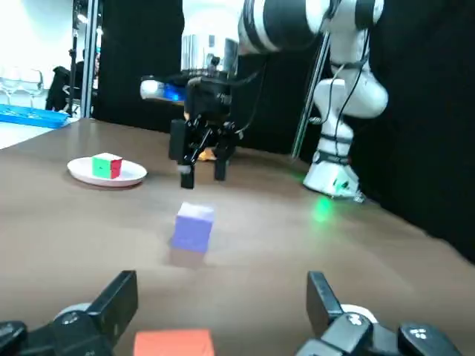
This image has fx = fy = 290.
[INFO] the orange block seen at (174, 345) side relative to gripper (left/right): left
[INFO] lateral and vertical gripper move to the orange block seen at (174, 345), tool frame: 4 cm left, 9 cm down
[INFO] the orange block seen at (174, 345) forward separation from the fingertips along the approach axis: 6 cm
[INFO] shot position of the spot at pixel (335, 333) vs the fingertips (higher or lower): lower
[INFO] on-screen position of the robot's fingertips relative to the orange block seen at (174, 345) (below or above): above
